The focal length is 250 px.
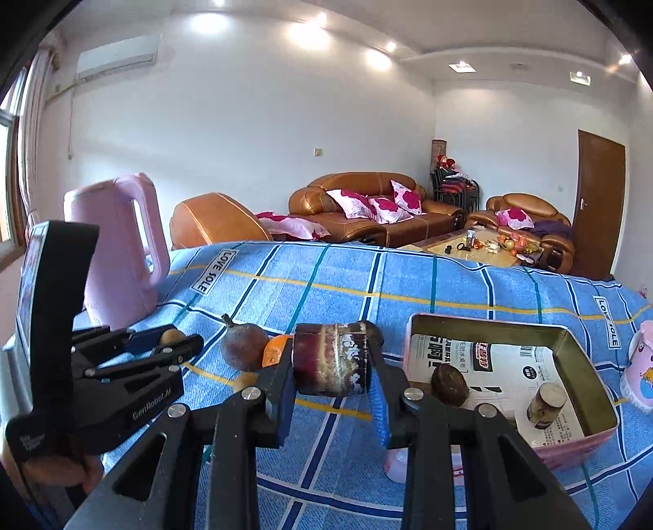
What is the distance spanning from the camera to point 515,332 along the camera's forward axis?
211 millimetres

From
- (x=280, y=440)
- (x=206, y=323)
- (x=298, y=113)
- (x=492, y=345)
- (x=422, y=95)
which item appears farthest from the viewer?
(x=422, y=95)

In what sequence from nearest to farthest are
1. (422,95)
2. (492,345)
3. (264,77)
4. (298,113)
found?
1. (492,345)
2. (264,77)
3. (298,113)
4. (422,95)

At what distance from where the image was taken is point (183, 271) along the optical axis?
0.381 metres

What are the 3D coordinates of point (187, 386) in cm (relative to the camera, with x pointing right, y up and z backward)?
(-13.7, -10.2, -19.9)

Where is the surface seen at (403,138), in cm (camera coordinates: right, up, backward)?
(110.6, 211.9, -320.0)

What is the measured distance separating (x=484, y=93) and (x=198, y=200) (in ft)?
14.603

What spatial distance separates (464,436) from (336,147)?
3.005m

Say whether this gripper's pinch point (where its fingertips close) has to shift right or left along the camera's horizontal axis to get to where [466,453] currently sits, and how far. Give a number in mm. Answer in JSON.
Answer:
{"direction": "right", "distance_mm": 43}

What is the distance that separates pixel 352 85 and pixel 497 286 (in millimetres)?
3223

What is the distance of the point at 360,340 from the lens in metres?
0.098

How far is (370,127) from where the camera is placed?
9.169 ft

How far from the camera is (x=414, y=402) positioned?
0.071 metres

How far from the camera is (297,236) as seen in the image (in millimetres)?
1399

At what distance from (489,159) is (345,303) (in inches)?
166.53

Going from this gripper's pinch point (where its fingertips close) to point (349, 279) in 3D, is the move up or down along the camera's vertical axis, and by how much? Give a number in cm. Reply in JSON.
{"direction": "up", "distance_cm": 3.8}

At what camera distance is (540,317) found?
0.772 feet

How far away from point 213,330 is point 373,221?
1.983m

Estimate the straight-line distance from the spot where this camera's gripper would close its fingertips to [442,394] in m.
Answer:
0.110

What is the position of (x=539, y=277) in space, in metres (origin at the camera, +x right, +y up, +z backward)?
(0.301, 0.005, -0.266)

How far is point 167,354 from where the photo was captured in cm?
13.3

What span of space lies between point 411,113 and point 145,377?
168.40 inches

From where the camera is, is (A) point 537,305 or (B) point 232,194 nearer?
(A) point 537,305

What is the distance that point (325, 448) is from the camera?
152 millimetres

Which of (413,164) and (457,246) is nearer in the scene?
(457,246)

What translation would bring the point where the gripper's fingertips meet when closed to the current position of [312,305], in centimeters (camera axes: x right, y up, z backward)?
(-2.1, 0.6, -17.2)

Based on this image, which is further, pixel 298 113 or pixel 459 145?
pixel 459 145
